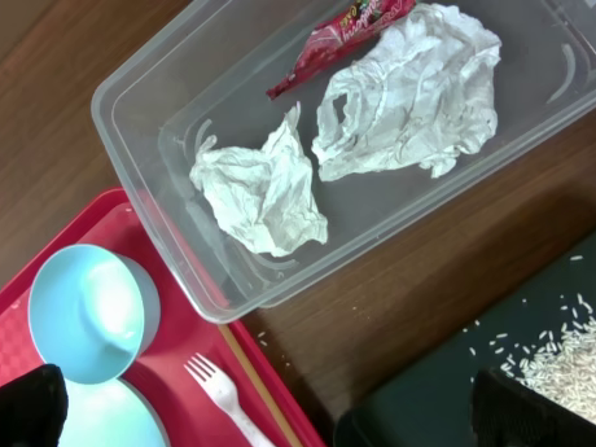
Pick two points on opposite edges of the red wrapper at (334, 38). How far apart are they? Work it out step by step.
Physical size ≈ 3.0 cm
Endpoints: (324, 22), (345, 54)
Size in pixels = sqrt((345 - 324)^2 + (54 - 22)^2) = 38 px
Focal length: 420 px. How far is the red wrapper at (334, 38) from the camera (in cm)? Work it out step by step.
Depth = focal length * physical size / size in pixels = 420 * 3.0 / 38 = 33.2 cm
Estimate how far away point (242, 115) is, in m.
0.359
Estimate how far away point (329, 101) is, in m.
0.321
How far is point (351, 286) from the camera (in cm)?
33.3
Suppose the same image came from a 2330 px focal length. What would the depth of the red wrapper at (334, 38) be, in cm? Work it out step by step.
Depth = focal length * physical size / size in pixels = 2330 * 3.0 / 38 = 183.9 cm
